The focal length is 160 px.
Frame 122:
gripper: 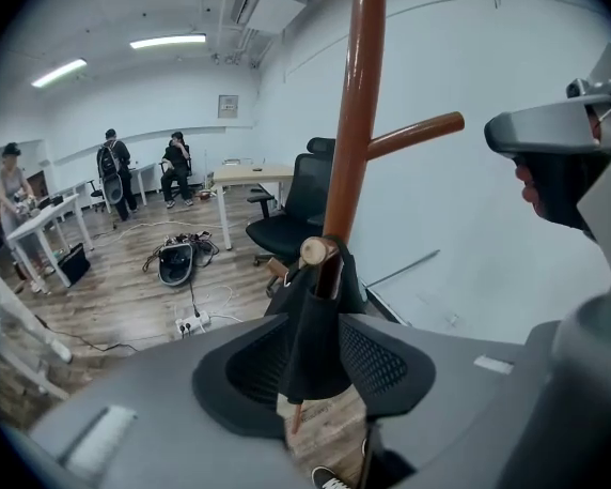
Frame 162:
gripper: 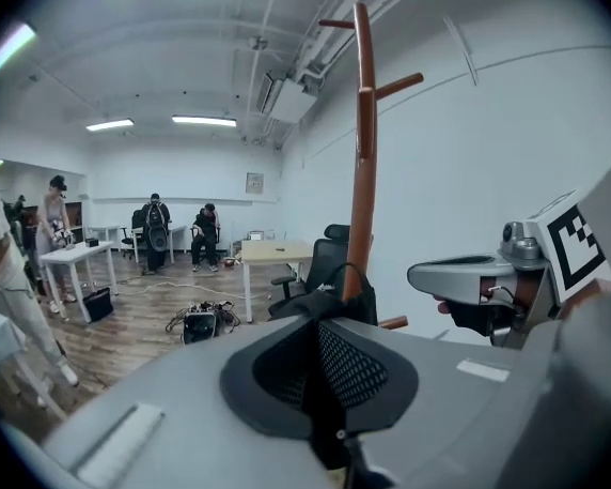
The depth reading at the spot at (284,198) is 12.5 ft.
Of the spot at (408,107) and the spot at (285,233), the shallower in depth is the spot at (408,107).
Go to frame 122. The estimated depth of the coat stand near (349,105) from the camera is 0.3 ft.
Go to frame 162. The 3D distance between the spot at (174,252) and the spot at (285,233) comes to 10.2 ft.
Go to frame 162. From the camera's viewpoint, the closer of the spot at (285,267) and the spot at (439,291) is the spot at (439,291).
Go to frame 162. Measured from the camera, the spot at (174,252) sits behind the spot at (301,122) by 3.0 ft.
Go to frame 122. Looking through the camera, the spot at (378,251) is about 3.6 ft away.
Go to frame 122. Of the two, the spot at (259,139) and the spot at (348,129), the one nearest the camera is the spot at (348,129).
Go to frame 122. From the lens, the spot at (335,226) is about 0.5 ft away.
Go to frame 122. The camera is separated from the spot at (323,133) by 4.5 ft.
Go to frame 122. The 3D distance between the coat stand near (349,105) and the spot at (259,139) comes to 13.2 ft.
